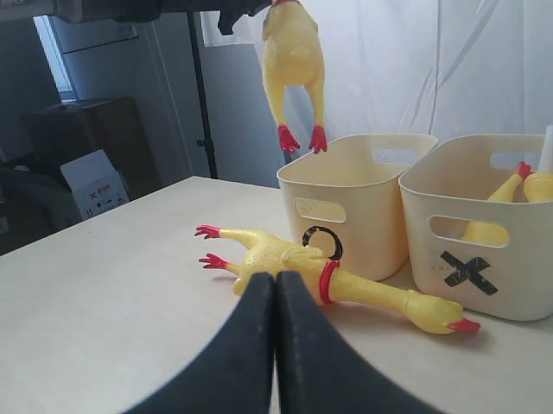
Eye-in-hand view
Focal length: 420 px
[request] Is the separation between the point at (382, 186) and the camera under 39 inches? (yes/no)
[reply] yes
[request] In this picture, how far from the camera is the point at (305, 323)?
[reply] 87 millimeters
